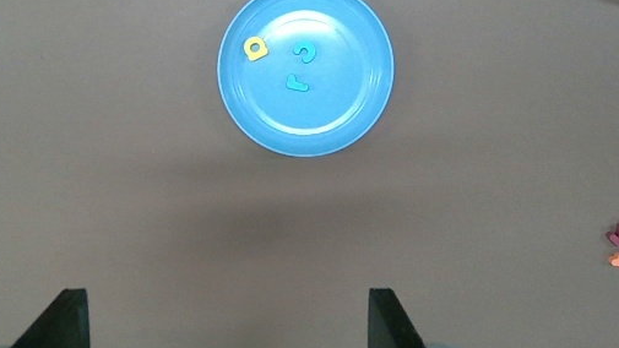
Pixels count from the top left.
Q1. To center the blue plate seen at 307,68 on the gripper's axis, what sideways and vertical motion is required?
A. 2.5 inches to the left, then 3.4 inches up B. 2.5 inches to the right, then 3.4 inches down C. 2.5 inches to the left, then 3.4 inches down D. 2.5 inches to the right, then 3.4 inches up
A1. D.

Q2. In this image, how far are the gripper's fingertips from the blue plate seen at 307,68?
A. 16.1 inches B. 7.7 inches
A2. A.

